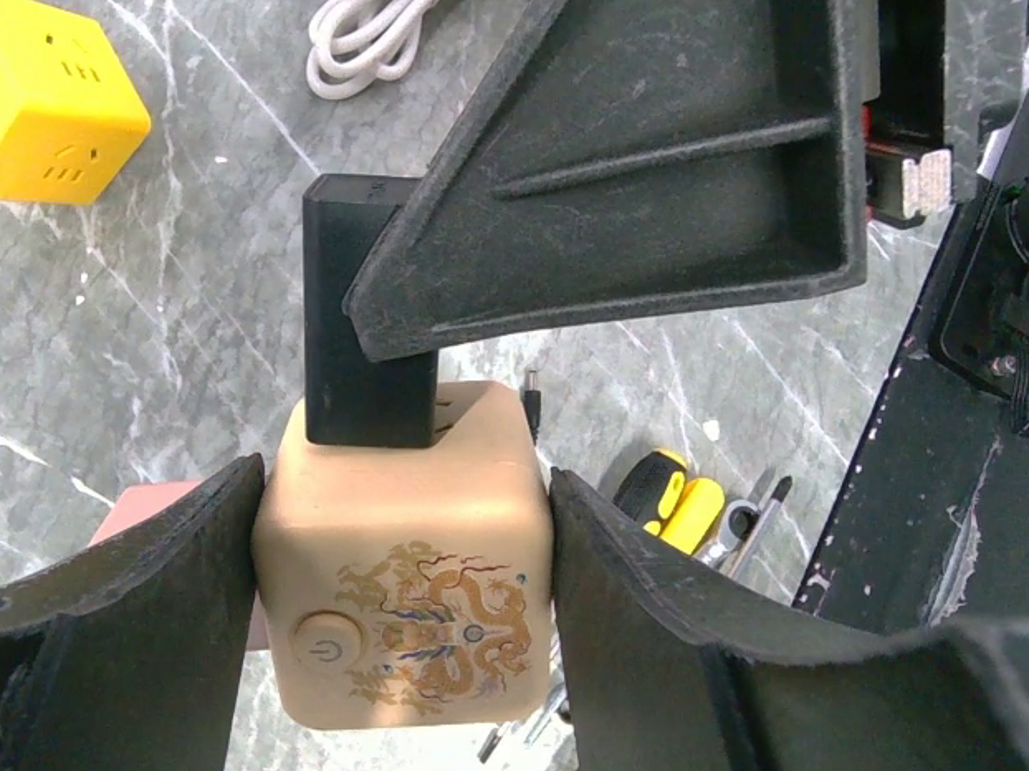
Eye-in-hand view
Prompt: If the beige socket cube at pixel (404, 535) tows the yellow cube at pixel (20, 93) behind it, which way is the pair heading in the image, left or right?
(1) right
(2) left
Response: (1) right

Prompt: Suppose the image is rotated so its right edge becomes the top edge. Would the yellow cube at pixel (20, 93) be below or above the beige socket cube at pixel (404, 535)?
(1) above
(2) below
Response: (2) below

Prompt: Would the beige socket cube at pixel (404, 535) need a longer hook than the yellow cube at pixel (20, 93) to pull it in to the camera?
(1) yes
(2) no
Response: (2) no

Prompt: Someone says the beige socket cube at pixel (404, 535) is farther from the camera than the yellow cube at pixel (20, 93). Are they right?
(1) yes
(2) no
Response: (2) no

